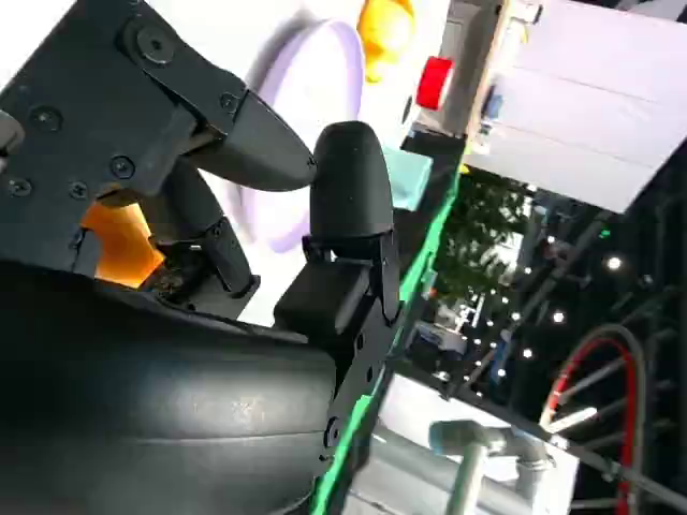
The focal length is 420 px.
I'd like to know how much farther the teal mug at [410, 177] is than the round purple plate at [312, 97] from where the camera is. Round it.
approx. 0.2m
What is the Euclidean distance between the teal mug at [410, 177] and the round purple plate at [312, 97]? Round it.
approx. 0.2m
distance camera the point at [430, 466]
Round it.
approx. 1.7m
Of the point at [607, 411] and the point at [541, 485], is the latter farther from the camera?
no
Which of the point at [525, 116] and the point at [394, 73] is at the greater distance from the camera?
the point at [525, 116]
